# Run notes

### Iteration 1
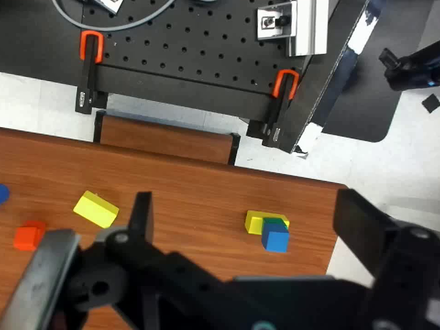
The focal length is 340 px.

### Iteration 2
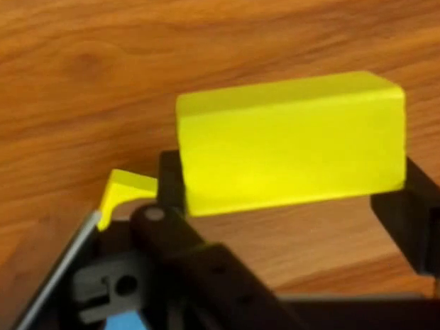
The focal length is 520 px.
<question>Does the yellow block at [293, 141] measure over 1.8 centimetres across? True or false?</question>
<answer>True</answer>
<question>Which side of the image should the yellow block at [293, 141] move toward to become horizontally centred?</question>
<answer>Left</answer>
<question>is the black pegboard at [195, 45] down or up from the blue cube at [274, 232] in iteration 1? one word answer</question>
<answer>Up</answer>
